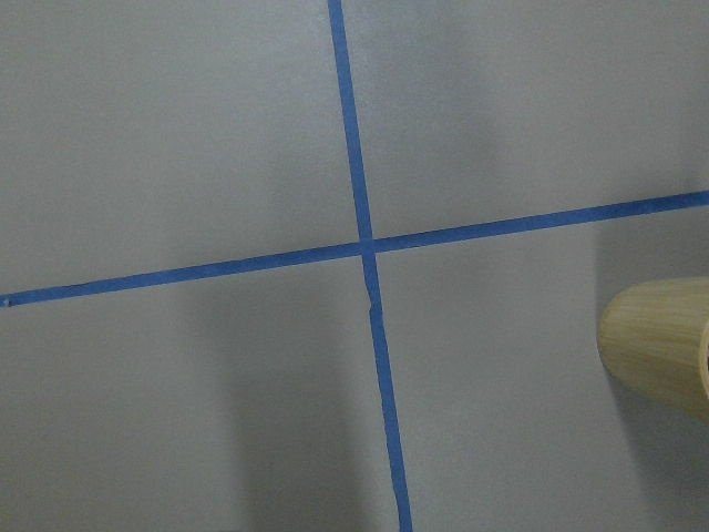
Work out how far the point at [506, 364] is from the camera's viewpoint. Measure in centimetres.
36.9 centimetres.
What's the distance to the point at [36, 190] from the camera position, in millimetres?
400 millimetres.
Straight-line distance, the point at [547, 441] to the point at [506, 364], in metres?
0.061 metres.
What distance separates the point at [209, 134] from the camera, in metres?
0.391 metres.
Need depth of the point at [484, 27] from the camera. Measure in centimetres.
37.8 centimetres.
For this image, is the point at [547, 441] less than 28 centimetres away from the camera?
No.
